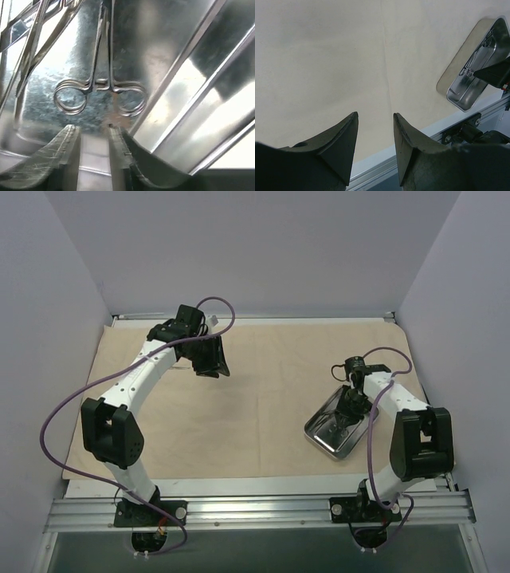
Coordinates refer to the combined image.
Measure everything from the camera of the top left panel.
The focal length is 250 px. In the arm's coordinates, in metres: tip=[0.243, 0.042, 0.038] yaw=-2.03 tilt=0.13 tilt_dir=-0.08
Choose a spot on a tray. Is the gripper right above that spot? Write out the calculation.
Tray: pixel (192, 39)
Spot straight below the gripper: (92, 91)
Gap right in the picture: about 0.058 m
Gap up in the picture: about 0.040 m
Picture right, in the arm's axes = (cos(yaw), sin(yaw)) = (cos(-2.03), sin(-2.03)) = (-0.443, -0.896)
Picture up, in the arm's axes = (-sin(yaw), cos(yaw)) = (0.896, -0.443)
Move = gap right * picture right + gap up * picture up = 0.058 * (-0.443, -0.896) + 0.040 * (0.896, -0.443) = (0.010, -0.070) m
Goal = tip + move = (0.243, 0.042) + (0.010, -0.070) = (0.253, -0.028) m
Length of the move = sqrt(0.010^2 + (-0.070)^2) = 0.071 m
Lined up (within 0.02 m)? 0.071 >= 0.02, so no
